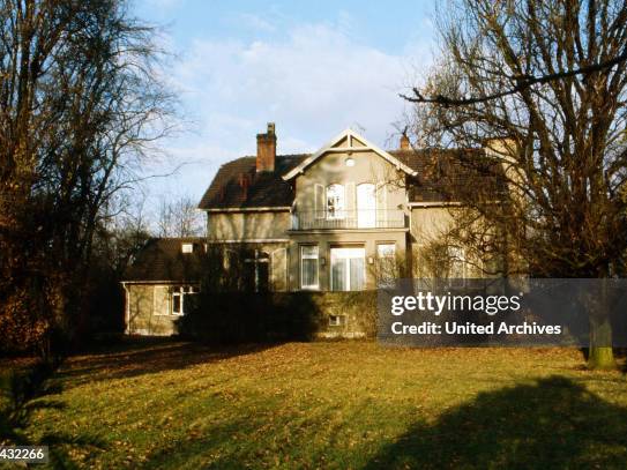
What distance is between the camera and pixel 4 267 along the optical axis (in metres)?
18.7

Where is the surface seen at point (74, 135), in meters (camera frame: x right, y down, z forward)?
(-7.53, -3.13, 21.27)

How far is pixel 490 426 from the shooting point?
10130mm

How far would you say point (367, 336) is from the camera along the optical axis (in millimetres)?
28935

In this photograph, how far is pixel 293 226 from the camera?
32.3m

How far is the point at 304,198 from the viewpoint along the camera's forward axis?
32.5 m

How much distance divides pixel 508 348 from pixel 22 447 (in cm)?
2440

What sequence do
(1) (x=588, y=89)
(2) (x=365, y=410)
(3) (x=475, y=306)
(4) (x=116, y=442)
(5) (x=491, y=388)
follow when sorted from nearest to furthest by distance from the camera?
(4) (x=116, y=442)
(2) (x=365, y=410)
(5) (x=491, y=388)
(1) (x=588, y=89)
(3) (x=475, y=306)

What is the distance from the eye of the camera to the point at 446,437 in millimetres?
9420

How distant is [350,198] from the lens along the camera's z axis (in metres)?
32.3

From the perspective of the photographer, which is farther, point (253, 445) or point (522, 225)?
point (522, 225)

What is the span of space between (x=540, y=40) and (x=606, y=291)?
271 inches

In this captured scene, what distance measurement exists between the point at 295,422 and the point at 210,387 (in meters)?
4.69

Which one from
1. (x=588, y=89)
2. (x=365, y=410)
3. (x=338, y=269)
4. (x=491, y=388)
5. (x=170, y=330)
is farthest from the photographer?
(x=170, y=330)

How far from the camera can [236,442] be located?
29.9ft

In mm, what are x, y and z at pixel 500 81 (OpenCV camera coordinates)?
(4313, -3540, 15551)

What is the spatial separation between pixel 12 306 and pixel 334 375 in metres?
9.36

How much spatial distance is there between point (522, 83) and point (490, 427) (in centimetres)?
814

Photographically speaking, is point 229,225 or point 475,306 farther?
point 229,225

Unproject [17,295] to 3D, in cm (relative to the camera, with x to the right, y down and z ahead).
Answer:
(-839, 170, 1915)

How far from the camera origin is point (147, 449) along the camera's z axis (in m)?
8.72

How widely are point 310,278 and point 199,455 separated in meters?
23.7
